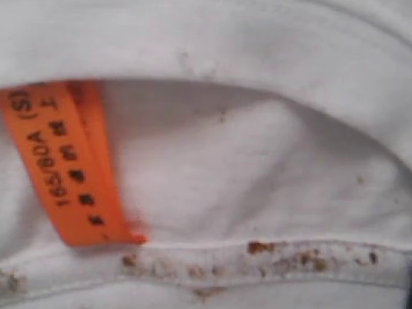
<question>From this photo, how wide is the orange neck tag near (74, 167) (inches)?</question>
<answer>Roughly 0.6in</answer>
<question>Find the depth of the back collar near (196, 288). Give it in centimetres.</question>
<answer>Roughly 11.6cm</answer>
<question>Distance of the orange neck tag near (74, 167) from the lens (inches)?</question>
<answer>Roughly 4.0in</answer>
